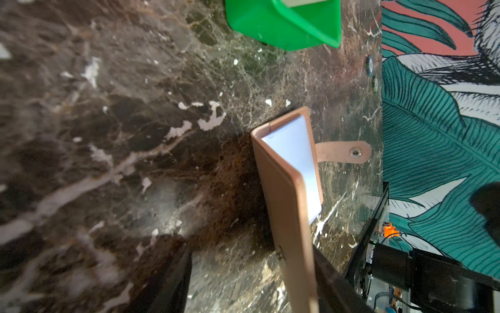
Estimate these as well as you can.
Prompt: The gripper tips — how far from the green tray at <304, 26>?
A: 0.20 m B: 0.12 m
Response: B

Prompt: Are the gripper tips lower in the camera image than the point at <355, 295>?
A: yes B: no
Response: B

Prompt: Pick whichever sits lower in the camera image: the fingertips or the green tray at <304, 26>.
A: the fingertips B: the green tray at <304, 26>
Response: A

